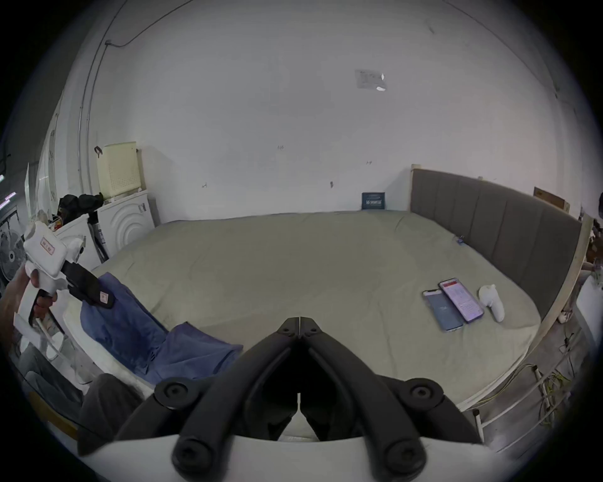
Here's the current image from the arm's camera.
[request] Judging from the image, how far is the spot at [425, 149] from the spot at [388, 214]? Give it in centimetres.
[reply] 65.0
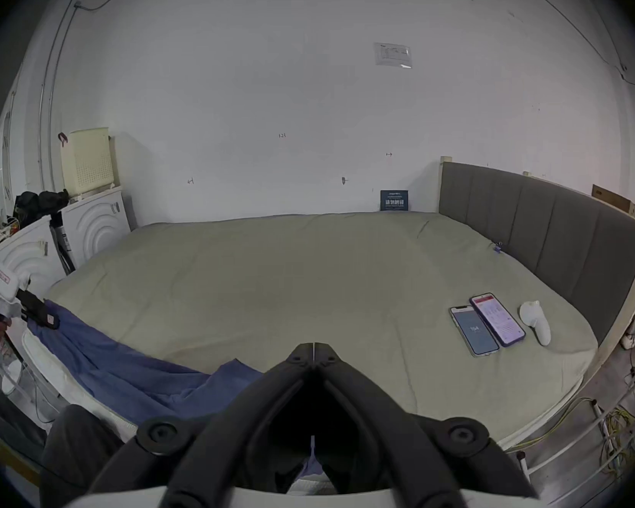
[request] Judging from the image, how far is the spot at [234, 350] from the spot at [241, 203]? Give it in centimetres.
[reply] 106.4
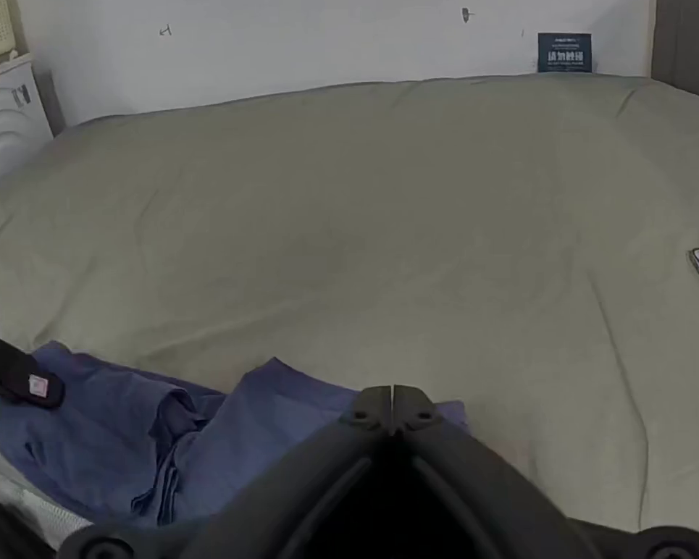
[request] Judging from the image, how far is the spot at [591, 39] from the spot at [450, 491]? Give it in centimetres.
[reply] 133.9
